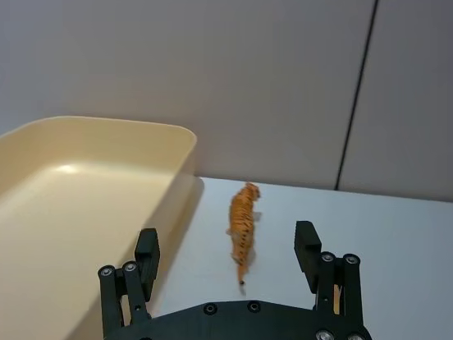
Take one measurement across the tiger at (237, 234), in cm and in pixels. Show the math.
Real size ≈ 2.5 cm
Opposite edges: (227, 233), (253, 236)
Size in pixels = sqrt((253 - 227)^2 + (236 - 233)^2) = 26 px
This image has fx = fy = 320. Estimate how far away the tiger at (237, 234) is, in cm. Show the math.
Depth = focal length * real size / size in pixels = 320 * 2.5 / 26 = 30.8 cm
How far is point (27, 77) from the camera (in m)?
0.46
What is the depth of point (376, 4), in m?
0.35
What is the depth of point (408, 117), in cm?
40.2
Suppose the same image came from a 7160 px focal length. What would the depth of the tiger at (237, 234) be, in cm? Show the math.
Depth = focal length * real size / size in pixels = 7160 * 2.5 / 26 = 688.5 cm
